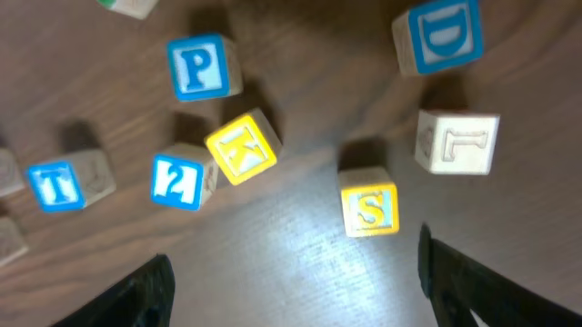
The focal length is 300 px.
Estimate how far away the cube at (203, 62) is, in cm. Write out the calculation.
Real span: about 3.1 cm
Opposite edges: (198, 35), (211, 98)
Span in the image = sqrt((211 - 198)^2 + (98 - 35)^2) = 64 px
Distance from the camera = focal length * real span / span in the image = 300 * 3.1 / 64 = 14.5 cm
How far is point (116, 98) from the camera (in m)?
0.191
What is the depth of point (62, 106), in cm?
19.6
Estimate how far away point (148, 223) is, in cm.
21.6
